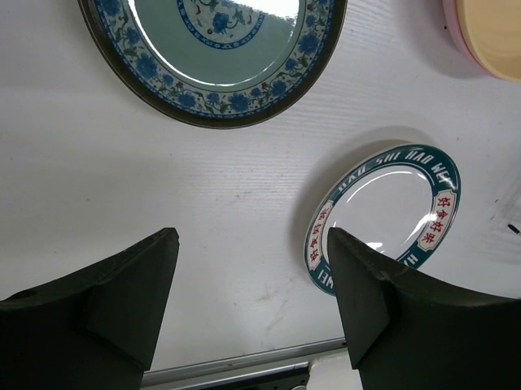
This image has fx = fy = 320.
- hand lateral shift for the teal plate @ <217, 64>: 2 centimeters left.
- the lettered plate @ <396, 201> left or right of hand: Right.
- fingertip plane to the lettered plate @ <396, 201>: 12 centimeters.
